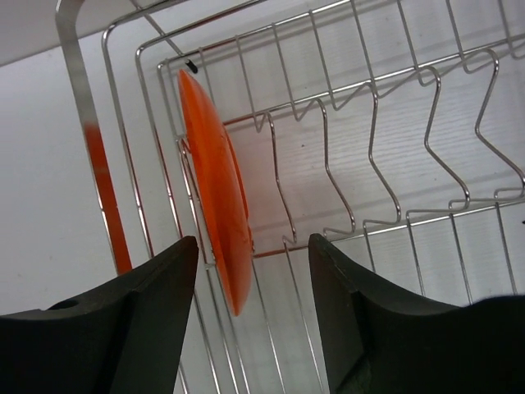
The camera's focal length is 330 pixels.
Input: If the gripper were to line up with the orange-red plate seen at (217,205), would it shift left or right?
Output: left
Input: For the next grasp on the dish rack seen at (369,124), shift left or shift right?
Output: right
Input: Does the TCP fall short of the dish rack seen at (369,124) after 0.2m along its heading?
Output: Nope
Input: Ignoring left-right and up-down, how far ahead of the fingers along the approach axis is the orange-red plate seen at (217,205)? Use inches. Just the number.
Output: 0.6
